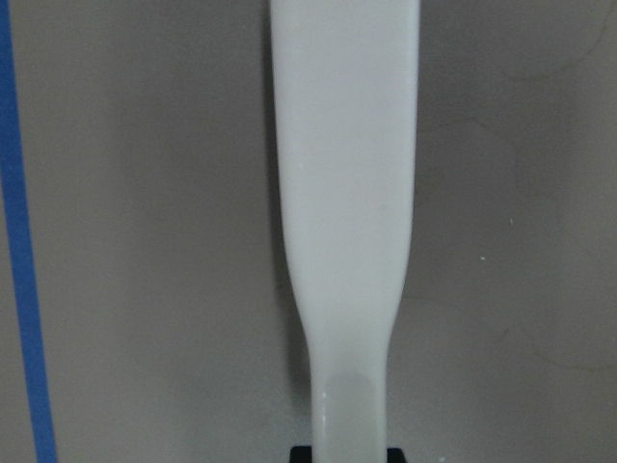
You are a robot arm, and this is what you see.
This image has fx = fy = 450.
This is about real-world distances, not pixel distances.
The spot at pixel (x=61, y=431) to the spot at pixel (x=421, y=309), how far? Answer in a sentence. The distance from the spot at pixel (x=61, y=431) to the spot at pixel (x=421, y=309) is 7.1 in.
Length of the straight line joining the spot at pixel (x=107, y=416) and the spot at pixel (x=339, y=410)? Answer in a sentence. A string stretched from the spot at pixel (x=107, y=416) to the spot at pixel (x=339, y=410) would measure 5.3 in.
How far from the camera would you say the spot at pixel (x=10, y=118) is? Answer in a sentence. Along the camera's viewing axis, the spot at pixel (x=10, y=118) is 7.0 in out.
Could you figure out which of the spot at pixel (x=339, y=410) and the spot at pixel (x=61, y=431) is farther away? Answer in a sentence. Between the spot at pixel (x=339, y=410) and the spot at pixel (x=61, y=431), the more distant from the lens is the spot at pixel (x=61, y=431).
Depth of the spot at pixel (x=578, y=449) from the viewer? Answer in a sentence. Looking through the camera, the spot at pixel (x=578, y=449) is about 8.5 in away.
